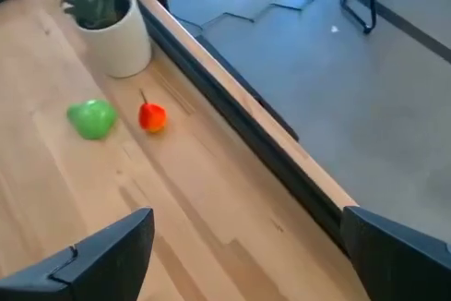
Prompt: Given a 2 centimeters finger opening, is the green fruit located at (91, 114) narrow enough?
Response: no

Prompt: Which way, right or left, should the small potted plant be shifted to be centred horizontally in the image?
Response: right

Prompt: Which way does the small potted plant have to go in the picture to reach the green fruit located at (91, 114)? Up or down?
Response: down

